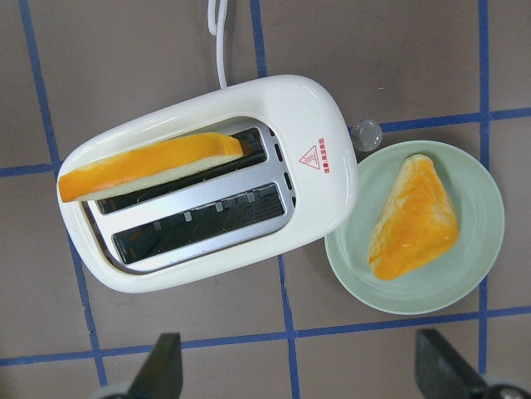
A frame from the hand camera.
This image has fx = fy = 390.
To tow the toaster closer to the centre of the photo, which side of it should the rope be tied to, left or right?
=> Right.
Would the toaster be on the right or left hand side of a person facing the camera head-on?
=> Right.
